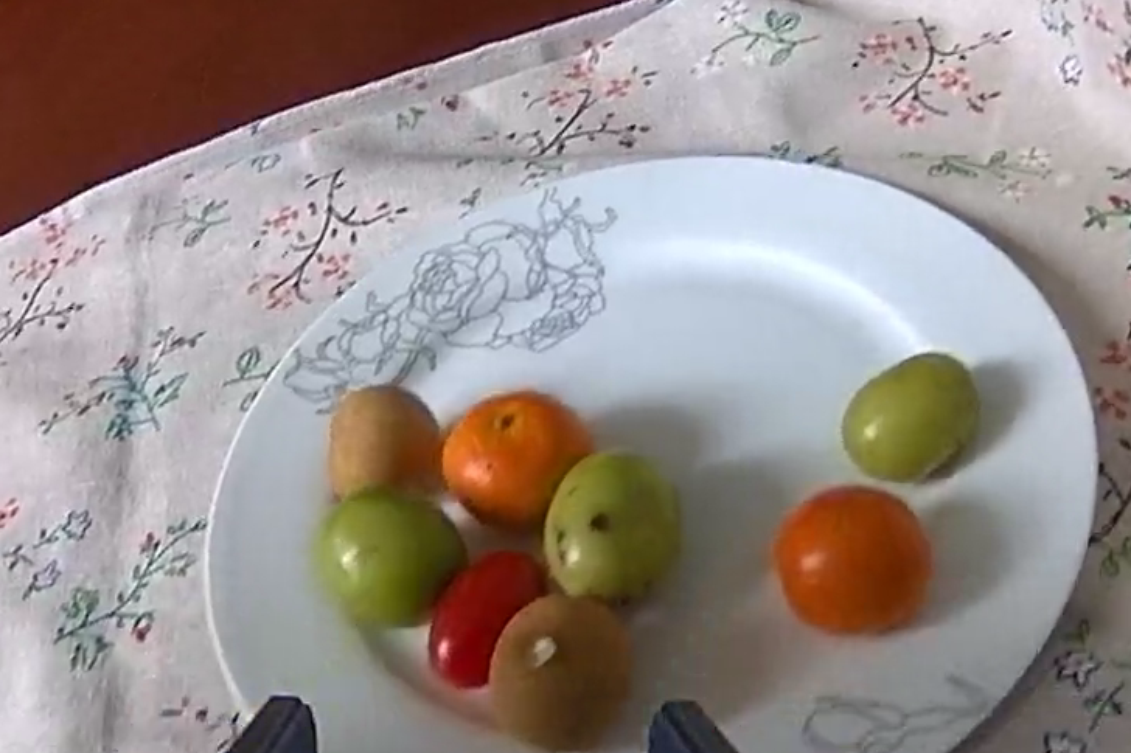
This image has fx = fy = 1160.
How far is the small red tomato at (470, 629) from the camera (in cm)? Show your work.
Actual size ≈ 3.0 cm
Endpoints: (440, 677), (520, 552)
Apparent size = √((520 − 440)² + (677 − 552)²) = 148 px
Distance from the camera = focal length × actual size ÷ apparent size = 1160 × 3.0 ÷ 148 = 23.5 cm
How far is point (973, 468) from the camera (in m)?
0.226
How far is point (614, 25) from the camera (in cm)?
38.3
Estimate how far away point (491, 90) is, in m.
0.392
